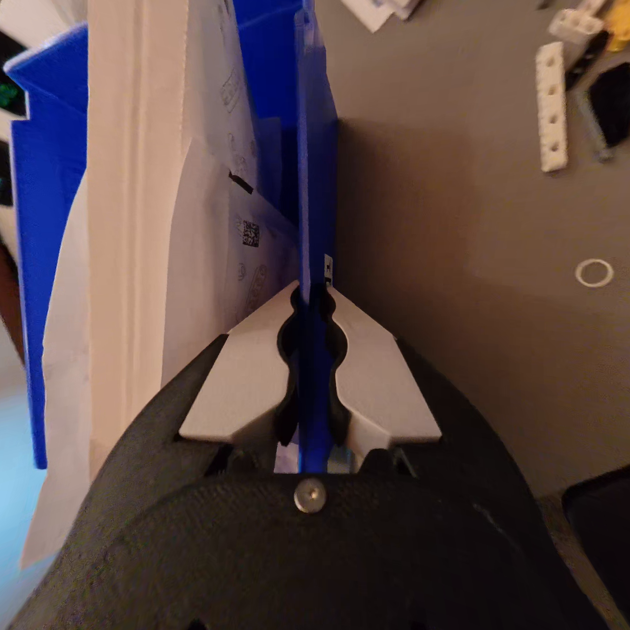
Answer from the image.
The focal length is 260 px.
Prompt: Can you tell how far the tabletop at 460,204 is from the camera? I need it in millimeters. Roughly is fine.
Response: 181 mm

Prompt: What's the distance to the spot at 493,339 from the camera position? I need it in millimeters. Roughly is fine.
Response: 180 mm

Prompt: In this picture, how far from the camera is the spot at 303,603? I need it in millimeters. Roughly is fine.
Response: 38 mm

Prompt: What distance is the spot at 406,52 from the camera at? I need it in millimeters. Roughly is fine.
Response: 185 mm

Prompt: what is distance of the spot at 3,166 to the camera
I need it in millimeters. Roughly is fine.
Response: 315 mm

